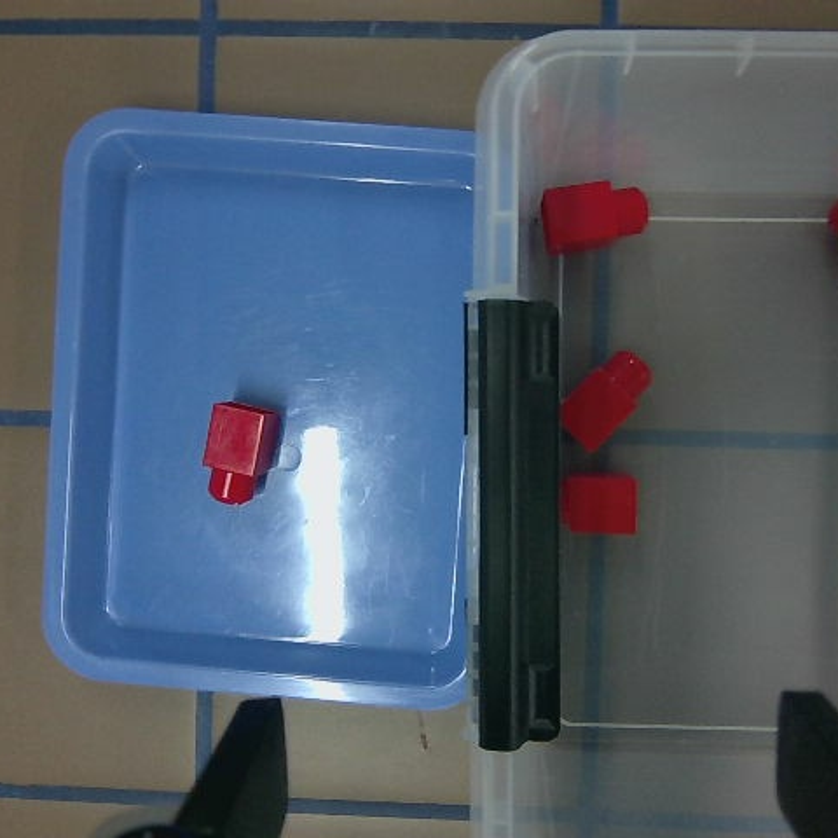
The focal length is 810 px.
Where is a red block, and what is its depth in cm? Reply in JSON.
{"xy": [596, 501], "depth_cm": 42.3}
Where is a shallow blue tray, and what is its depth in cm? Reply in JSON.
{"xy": [274, 262], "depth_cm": 45.4}
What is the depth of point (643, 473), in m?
0.45
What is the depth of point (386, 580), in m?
0.47
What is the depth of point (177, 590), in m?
0.47
